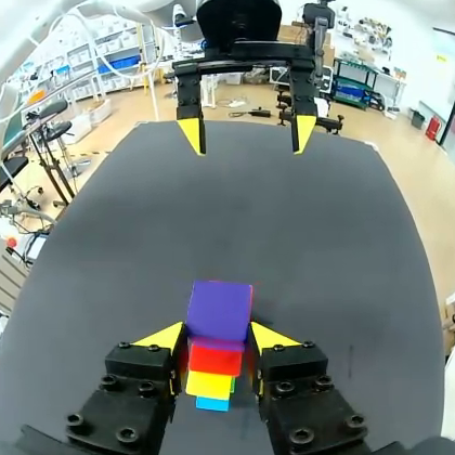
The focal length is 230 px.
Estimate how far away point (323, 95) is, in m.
2.807
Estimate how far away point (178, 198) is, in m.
0.372
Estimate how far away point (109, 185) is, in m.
0.404
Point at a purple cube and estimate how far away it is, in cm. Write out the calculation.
Position in the image: (219, 314)
Edges: (188, 306), (250, 314)
Size in the image = √((250 - 188)² + (314 - 306)²) = 63 px
Actual size ≈ 3.0 cm
Depth = focal length · actual size / size in the image = 230 · 3.0 / 63 = 11.0 cm
